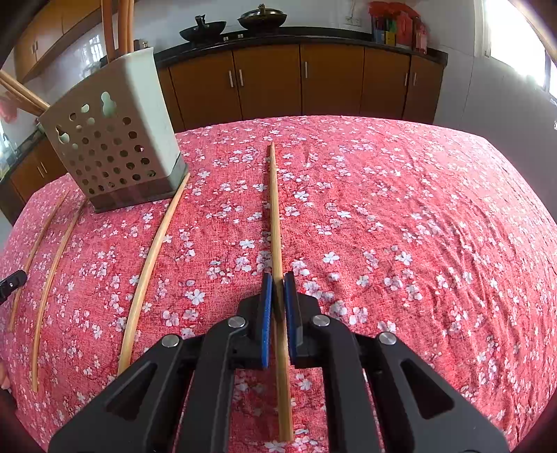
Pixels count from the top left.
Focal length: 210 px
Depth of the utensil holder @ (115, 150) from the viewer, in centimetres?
14.0 cm

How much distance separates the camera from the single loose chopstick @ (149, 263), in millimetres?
136 mm

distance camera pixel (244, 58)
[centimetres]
90.5 cm

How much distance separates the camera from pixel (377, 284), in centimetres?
12.3 cm

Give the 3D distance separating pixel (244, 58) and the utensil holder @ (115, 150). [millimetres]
1147 mm

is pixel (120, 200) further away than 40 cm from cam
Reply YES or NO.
NO

